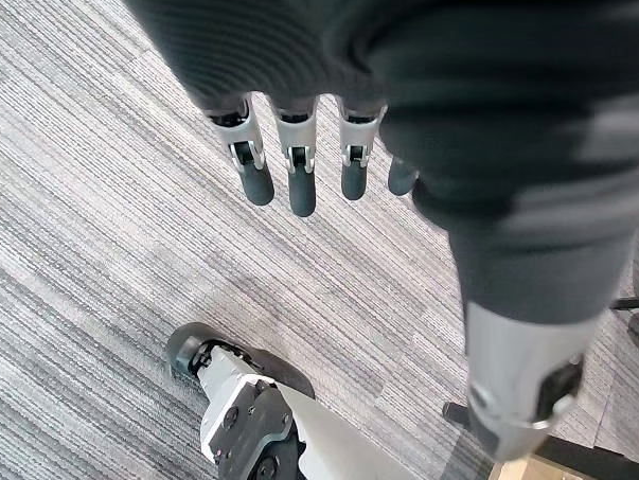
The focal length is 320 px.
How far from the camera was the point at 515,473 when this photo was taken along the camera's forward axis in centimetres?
31.9

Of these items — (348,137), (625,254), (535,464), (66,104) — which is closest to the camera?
(625,254)

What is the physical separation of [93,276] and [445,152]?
431mm

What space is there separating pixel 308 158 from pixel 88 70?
43.3cm

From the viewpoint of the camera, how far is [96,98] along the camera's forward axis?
0.42 m

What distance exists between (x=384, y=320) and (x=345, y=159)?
32.8 cm

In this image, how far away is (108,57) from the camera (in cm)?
43.1

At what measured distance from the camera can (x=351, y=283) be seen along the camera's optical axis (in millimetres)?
441

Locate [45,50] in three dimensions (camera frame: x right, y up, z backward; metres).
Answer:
(-0.342, 0.236, -0.413)

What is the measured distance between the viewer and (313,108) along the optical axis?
10.8 cm

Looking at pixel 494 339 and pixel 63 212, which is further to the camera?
pixel 63 212

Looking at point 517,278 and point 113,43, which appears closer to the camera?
point 517,278

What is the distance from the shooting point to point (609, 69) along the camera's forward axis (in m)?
0.04

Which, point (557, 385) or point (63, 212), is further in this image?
point (63, 212)

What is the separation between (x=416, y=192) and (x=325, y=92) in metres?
0.04

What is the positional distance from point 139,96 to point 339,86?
456 millimetres

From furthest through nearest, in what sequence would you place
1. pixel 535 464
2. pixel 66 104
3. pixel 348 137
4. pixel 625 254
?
pixel 66 104 > pixel 535 464 > pixel 348 137 > pixel 625 254

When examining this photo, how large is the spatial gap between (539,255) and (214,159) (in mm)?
439

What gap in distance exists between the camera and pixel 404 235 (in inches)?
18.86

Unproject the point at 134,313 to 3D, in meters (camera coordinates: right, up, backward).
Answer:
(-0.214, -0.085, -0.373)

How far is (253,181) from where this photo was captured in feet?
0.49

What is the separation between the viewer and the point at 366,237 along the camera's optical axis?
0.46 metres

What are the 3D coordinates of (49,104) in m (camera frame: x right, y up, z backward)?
(-0.329, 0.165, -0.404)
